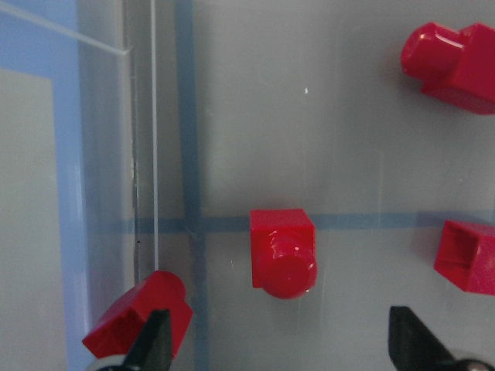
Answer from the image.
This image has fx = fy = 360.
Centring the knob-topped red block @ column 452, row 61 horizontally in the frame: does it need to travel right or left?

Left.

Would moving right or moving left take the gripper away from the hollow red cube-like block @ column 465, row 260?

Left.

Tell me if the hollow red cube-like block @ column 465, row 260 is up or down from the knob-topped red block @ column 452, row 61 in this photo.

Down.

